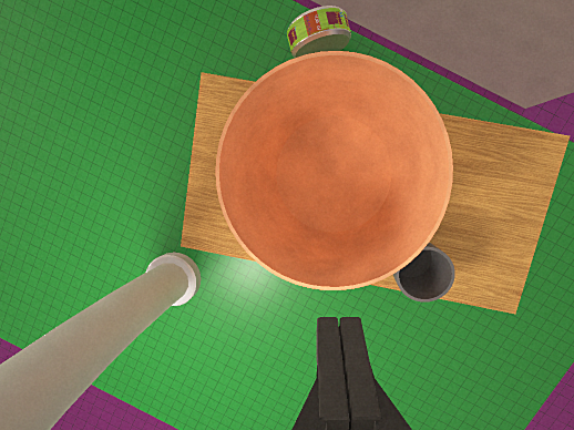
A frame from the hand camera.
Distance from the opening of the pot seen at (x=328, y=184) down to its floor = 18 cm
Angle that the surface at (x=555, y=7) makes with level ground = 90°
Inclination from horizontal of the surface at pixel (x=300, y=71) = 89°
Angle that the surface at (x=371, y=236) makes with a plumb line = 14°
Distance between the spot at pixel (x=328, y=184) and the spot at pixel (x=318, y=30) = 21 cm
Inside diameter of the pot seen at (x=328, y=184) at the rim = 23 cm
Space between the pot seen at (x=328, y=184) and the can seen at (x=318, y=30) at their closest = 6 cm
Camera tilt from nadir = 12°
